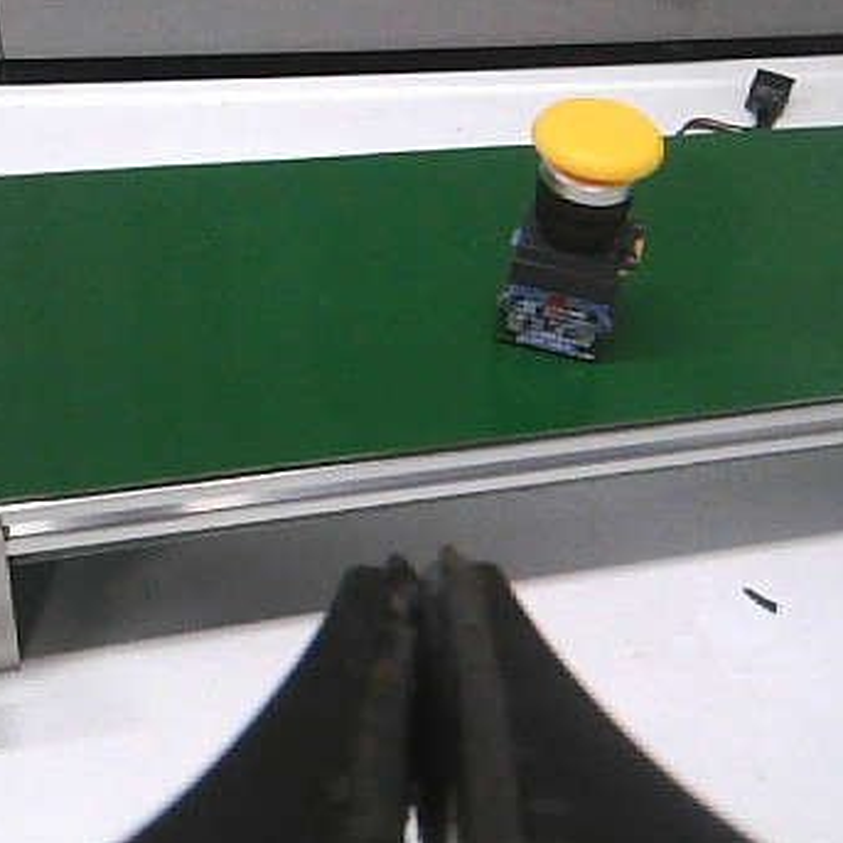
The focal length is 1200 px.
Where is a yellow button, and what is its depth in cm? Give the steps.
Location: (600, 141)
Edges: (534, 142), (662, 142)
Apparent size = 662 - 534 = 128 px
True size ≈ 3.6 cm
Depth = focal length · true size / apparent size = 1200 · 3.6 / 128 = 33.8 cm
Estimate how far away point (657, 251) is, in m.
0.431
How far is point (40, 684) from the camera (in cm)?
35.9
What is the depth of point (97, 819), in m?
0.332
